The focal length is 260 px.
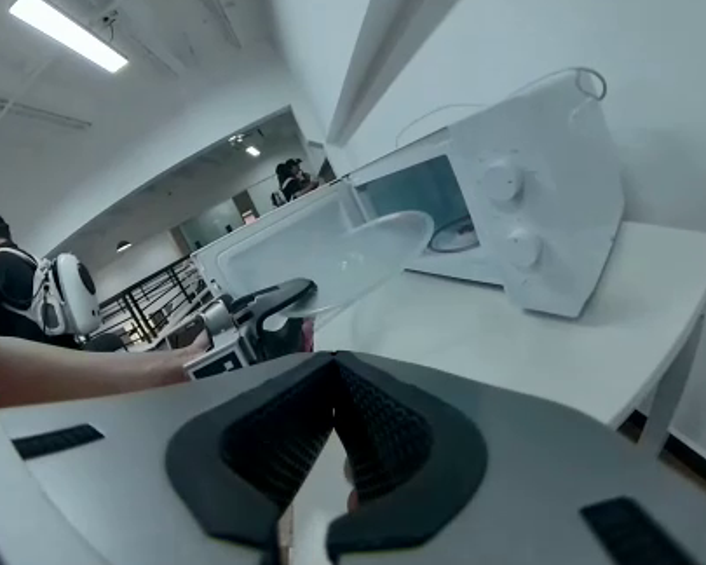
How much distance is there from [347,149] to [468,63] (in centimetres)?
229.8

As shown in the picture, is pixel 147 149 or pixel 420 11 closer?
pixel 420 11

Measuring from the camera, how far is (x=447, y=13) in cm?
48.5

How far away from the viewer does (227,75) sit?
2.400 metres

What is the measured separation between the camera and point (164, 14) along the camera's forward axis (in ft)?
4.348

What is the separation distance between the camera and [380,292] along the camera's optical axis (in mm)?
579

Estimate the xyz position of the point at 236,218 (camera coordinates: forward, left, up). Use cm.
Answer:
(432.0, 208.6, 107.9)

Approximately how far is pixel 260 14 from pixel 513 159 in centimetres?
342.7

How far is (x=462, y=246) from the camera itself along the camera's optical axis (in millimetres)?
488

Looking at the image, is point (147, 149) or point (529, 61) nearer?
point (529, 61)

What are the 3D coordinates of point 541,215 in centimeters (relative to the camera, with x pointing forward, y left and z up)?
(22.8, -18.9, 5.8)

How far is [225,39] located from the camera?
7.083ft

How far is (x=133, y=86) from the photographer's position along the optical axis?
2178 millimetres

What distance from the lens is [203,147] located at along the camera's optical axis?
8.751 feet

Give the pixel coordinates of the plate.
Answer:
(368,251)

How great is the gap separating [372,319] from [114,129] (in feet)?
13.856

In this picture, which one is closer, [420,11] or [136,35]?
[420,11]

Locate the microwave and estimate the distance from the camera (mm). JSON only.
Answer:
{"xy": [522, 206], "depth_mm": 238}

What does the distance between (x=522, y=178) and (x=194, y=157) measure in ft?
12.002
